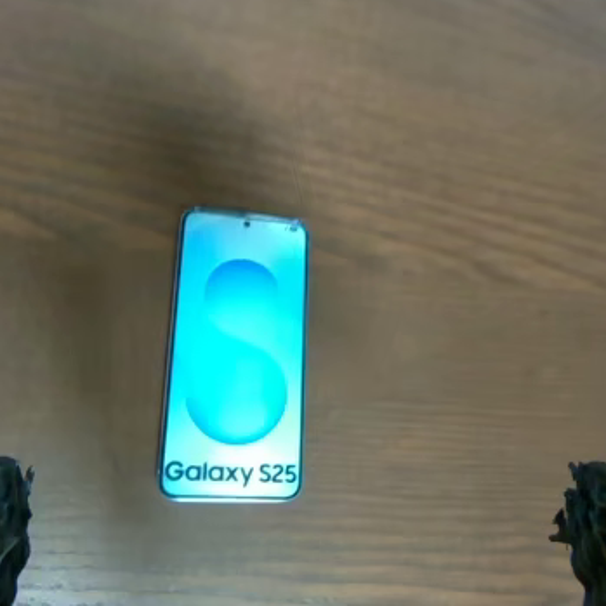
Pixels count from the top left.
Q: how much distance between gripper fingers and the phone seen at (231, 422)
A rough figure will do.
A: roughly 19 centimeters
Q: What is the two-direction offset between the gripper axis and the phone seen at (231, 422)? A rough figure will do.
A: 3 centimeters to the left; 11 centimeters down
